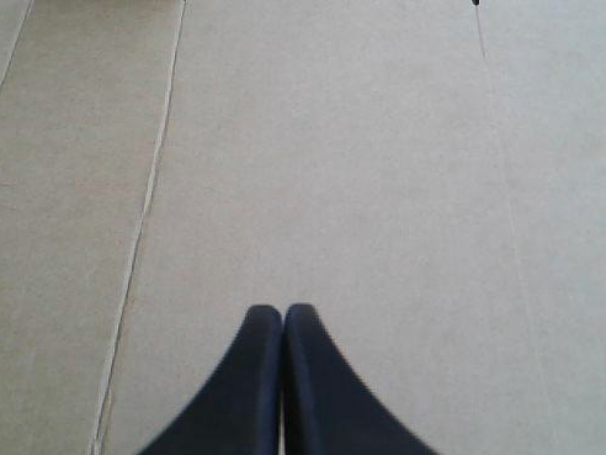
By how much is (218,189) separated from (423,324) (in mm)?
118

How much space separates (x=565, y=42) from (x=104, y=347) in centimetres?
30.8

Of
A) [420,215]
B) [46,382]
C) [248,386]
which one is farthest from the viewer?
[420,215]

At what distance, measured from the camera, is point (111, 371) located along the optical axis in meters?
0.263

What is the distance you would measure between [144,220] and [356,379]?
0.223 metres

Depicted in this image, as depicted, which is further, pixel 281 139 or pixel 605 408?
pixel 281 139

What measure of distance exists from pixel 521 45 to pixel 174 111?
0.682 ft

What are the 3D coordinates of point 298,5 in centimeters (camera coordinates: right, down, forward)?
(-0.3, -13.8, 37.3)

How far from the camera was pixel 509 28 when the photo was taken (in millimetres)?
370

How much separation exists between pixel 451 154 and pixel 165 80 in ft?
0.535

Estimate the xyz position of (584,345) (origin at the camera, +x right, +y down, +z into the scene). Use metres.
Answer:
(0.123, 0.051, 0.281)

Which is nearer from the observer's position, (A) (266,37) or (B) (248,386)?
(B) (248,386)

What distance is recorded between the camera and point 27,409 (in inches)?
9.94

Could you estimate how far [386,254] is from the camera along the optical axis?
29.6 centimetres

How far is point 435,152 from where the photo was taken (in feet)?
1.068

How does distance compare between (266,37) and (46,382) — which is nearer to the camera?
(46,382)

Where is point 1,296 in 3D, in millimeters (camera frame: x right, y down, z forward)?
(-137, 31, 274)

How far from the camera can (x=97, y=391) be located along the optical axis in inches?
10.15

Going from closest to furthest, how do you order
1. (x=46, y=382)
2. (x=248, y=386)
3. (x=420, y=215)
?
1. (x=248, y=386)
2. (x=46, y=382)
3. (x=420, y=215)

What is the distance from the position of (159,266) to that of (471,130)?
180 mm

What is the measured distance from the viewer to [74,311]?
0.273m

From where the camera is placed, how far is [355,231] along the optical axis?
0.301 meters

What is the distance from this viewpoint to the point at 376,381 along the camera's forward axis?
0.267 m
